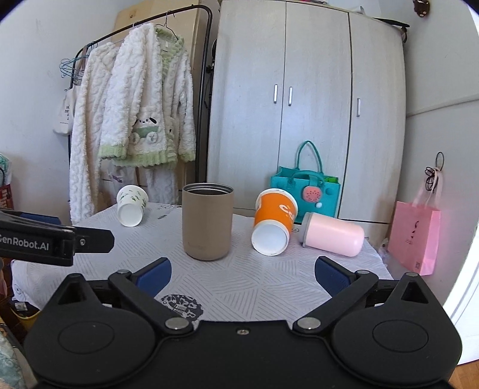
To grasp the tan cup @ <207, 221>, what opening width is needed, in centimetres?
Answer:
7.2 centimetres
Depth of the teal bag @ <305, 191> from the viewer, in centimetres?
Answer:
87.2 centimetres
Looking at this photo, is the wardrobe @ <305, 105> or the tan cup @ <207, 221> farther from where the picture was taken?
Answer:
The wardrobe
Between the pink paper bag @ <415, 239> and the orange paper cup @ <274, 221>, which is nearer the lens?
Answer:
The orange paper cup
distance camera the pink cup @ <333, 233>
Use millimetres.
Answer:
358 millimetres
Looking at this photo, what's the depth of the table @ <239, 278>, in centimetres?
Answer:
28.8 centimetres
